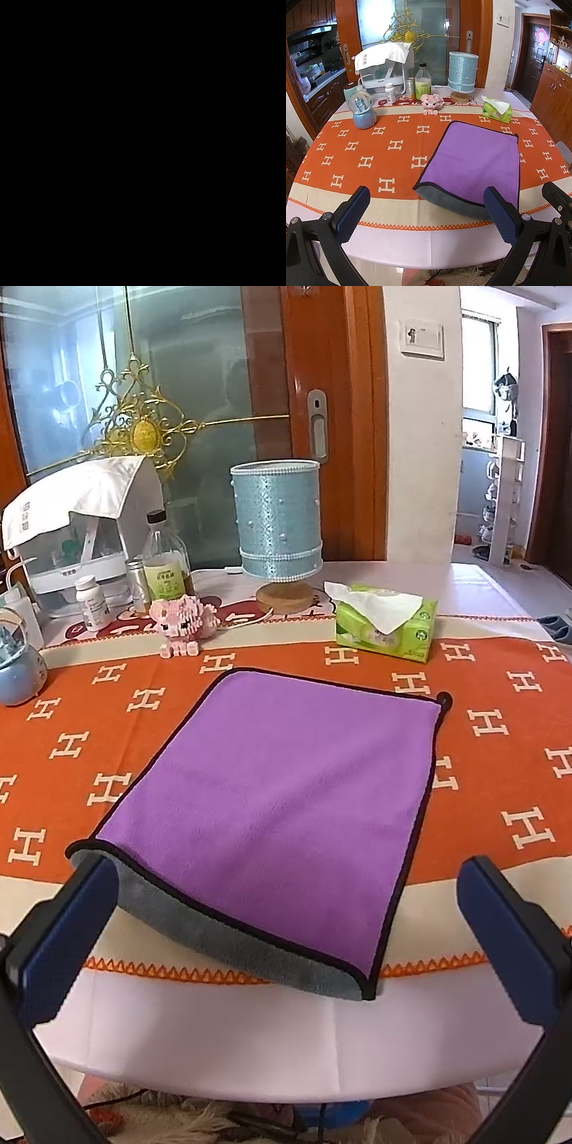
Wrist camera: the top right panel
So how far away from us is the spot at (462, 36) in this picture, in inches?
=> about 23.7 in
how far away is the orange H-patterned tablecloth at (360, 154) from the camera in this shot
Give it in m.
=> about 0.424 m
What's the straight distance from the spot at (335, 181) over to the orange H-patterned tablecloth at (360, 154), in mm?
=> about 133 mm
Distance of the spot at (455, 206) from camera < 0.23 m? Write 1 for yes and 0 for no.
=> 0
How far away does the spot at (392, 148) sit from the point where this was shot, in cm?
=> about 44.1 cm
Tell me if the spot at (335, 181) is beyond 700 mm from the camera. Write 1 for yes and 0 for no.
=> 0
